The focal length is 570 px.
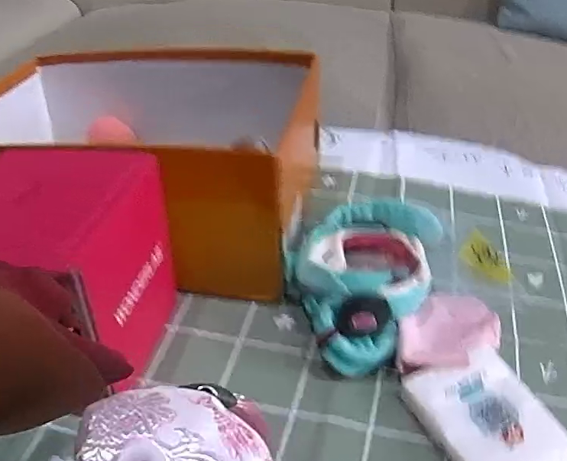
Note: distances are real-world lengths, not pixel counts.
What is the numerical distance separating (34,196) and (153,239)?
75 millimetres

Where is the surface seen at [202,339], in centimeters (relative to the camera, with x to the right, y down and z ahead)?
(-5.2, 7.0, 36.3)

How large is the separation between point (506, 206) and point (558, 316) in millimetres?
143

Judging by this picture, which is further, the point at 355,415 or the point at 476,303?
the point at 476,303

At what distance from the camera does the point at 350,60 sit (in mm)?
819

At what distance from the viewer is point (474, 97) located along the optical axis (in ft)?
2.362

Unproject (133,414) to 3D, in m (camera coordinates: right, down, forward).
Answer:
(-0.036, 0.045, 0.131)

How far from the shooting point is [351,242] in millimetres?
413

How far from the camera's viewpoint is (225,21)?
1.000 meters

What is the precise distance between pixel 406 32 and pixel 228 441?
934 mm

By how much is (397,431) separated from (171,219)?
18.8cm

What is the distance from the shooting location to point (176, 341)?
36.1cm

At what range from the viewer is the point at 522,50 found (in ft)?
2.888

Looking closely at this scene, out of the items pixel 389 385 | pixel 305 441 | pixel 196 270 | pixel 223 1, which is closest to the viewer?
pixel 305 441

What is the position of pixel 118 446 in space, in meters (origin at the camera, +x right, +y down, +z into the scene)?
(-0.038, 0.050, 0.123)

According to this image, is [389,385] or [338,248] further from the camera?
[338,248]

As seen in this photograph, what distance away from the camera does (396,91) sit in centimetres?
75.1

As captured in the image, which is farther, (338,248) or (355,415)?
(338,248)

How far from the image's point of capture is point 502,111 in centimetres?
69.2

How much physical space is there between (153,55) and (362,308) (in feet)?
1.060

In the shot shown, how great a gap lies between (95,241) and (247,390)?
131 millimetres

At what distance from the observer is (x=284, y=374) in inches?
13.36

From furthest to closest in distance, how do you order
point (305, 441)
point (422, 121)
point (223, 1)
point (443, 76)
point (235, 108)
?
point (223, 1) → point (443, 76) → point (422, 121) → point (235, 108) → point (305, 441)
